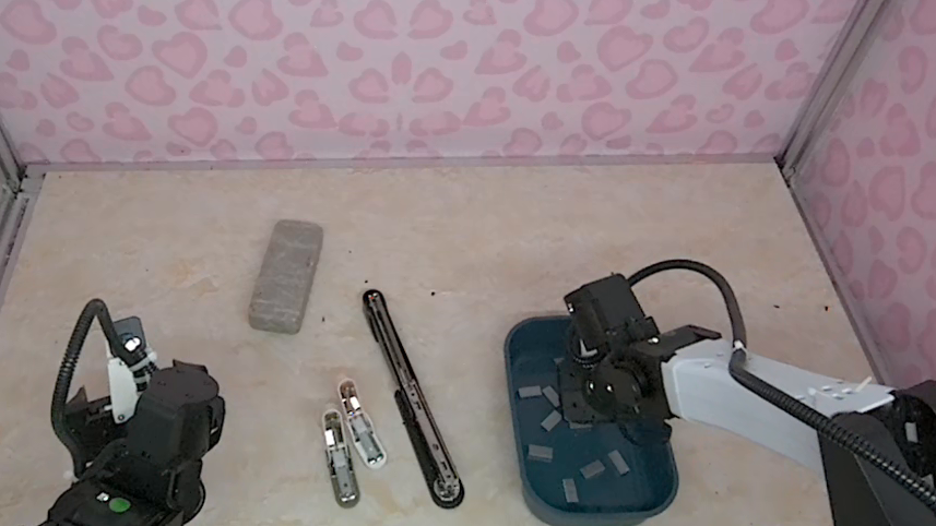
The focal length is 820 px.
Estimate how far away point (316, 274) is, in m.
1.098
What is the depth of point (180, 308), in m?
1.076
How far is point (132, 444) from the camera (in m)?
0.644
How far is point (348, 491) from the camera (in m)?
0.904
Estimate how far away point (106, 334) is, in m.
0.674
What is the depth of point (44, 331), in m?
1.060
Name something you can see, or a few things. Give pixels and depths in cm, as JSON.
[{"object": "grey stone block", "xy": [283, 289], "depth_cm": 105.1}]
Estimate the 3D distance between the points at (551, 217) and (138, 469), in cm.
73.0
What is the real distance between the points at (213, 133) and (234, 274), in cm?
24.5
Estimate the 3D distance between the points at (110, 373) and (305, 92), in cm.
57.0
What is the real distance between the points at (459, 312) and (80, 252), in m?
0.530
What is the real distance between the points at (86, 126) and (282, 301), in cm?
43.1
